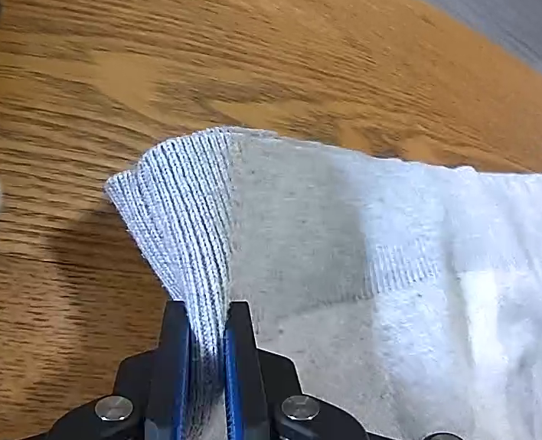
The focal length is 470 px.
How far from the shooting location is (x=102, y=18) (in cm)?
18.5

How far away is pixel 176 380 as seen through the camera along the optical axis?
85 mm

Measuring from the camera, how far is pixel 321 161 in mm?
183

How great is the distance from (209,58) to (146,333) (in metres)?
0.126

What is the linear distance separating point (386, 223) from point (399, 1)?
20.3cm

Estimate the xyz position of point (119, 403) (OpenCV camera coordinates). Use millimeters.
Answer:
(-26, 34, 78)

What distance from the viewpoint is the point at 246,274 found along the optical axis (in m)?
0.147

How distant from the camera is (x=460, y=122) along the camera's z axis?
296 mm

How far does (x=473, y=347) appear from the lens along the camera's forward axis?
0.200m

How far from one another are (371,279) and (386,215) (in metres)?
0.031

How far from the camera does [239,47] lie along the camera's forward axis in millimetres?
220

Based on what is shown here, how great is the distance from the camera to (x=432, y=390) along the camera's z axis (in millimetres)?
177

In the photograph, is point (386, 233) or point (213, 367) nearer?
point (213, 367)

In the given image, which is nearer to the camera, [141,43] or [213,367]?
[213,367]

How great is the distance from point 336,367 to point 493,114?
25.7cm

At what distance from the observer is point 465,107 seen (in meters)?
0.306

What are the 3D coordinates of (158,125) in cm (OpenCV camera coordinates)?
(-4.5, -3.8, 18.5)

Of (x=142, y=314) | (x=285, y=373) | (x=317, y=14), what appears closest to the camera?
(x=285, y=373)

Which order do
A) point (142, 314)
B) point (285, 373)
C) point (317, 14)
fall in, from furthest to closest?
point (317, 14) → point (142, 314) → point (285, 373)

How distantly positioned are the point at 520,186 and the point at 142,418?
0.278m

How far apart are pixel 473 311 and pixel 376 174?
0.082 meters

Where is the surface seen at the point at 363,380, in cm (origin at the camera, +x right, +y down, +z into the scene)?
(3.4, 5.8, 16.3)
